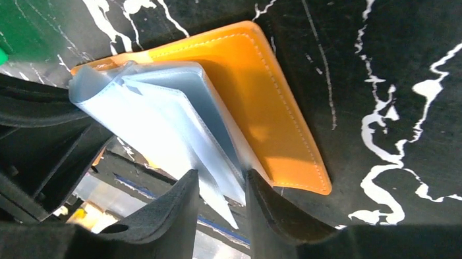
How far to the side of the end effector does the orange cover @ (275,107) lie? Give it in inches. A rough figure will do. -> 1 in right, roughly.
